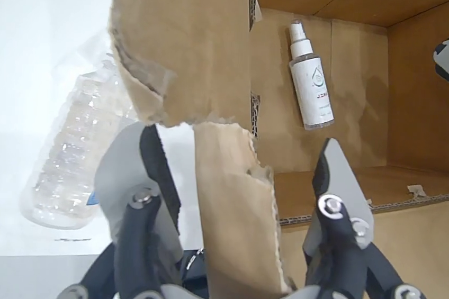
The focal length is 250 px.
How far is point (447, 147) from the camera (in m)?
0.322
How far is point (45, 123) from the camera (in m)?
0.262
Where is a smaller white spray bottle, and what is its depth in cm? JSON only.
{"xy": [305, 65], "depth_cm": 33.5}
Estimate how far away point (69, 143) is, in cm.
27.0
